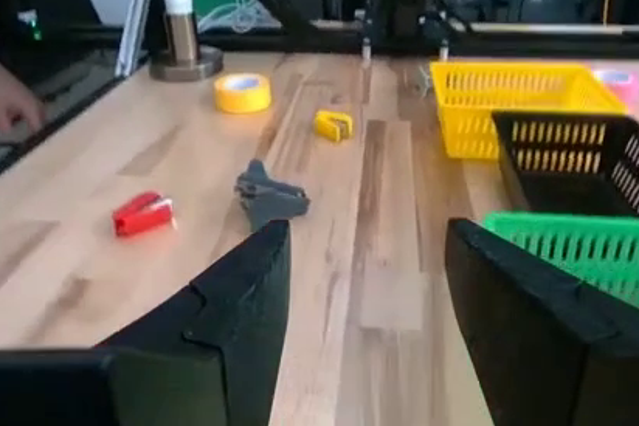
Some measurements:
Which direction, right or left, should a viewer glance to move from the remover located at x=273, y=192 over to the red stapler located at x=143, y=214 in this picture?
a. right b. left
b
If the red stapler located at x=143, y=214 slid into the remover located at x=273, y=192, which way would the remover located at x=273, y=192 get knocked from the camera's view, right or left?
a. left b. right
b
